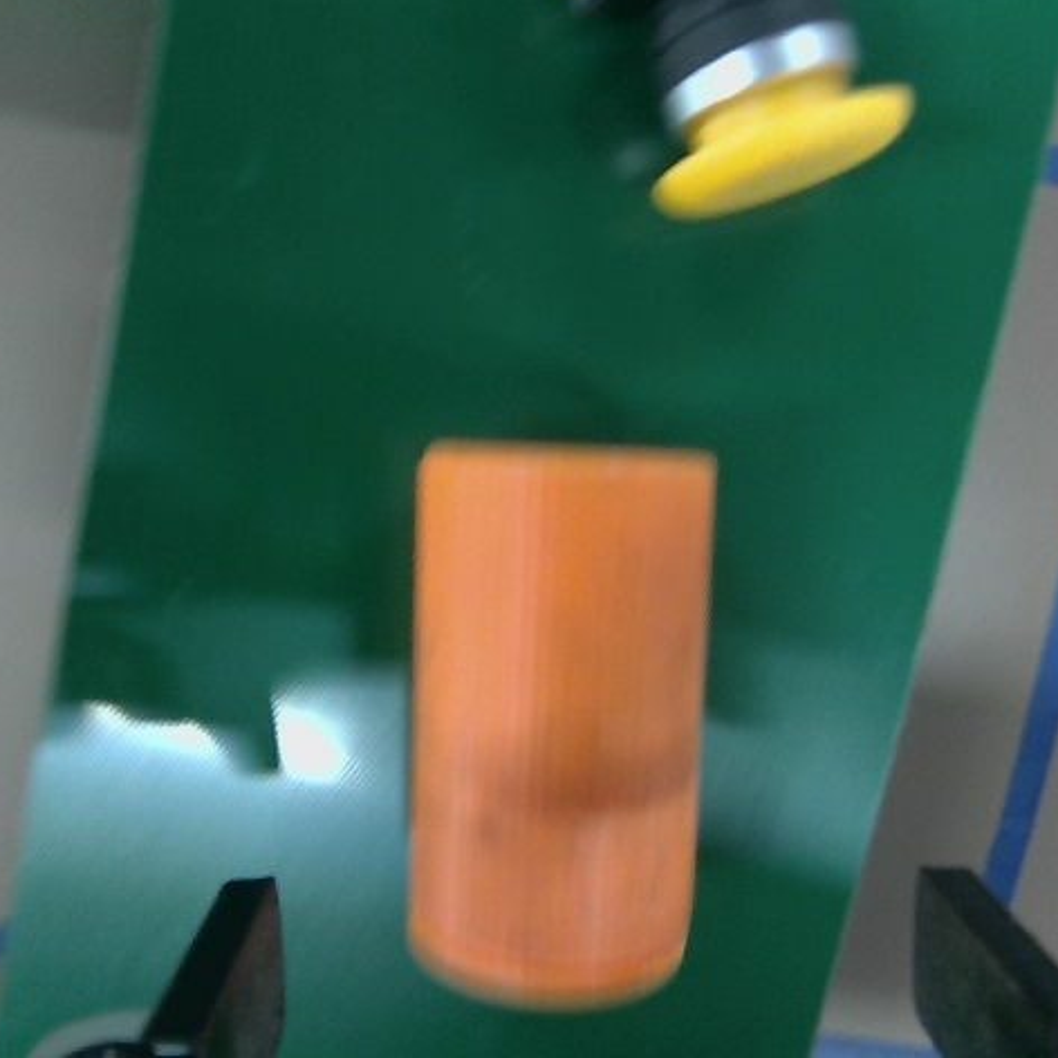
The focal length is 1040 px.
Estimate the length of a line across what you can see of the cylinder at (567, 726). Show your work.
Physical span ≈ 4.9 cm
Opposite edges: (413, 723), (699, 729)
Span in pixels = √((699 - 413)² + (729 - 723)²) = 286 px
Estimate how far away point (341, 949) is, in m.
0.185
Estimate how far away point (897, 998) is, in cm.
28.4
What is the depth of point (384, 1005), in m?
0.187
